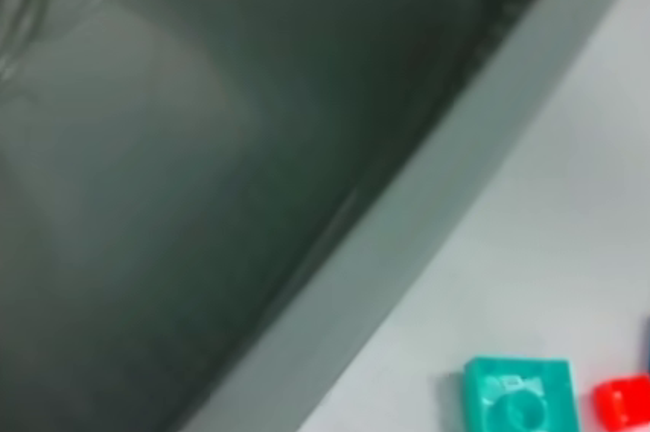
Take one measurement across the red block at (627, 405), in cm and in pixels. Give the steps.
Real size ≈ 1.4 cm
Opposite edges: (620, 379), (633, 426)
Size in the image = √((633 - 620)² + (426 - 379)²) = 49 px
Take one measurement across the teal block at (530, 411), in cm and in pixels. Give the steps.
Real size ≈ 3.3 cm
Opposite edges: (466, 411), (576, 411)
Size in the image = 576 - 466 = 110 px
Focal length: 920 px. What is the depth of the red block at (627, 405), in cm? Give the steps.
Depth = focal length × real size / size in the image = 920 × 1.4 / 49 = 26.3 cm
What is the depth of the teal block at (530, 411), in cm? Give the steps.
Depth = focal length × real size / size in the image = 920 × 3.3 / 110 = 27.6 cm
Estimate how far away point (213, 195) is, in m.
0.288
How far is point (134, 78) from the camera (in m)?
0.299
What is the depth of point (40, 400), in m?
0.252
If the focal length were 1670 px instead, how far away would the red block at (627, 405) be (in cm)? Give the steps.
Depth = focal length × real size / size in the image = 1670 × 1.4 / 49 = 47.7 cm
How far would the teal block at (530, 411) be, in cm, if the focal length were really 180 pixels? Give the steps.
Depth = focal length × real size / size in the image = 180 × 3.3 / 110 = 5.4 cm
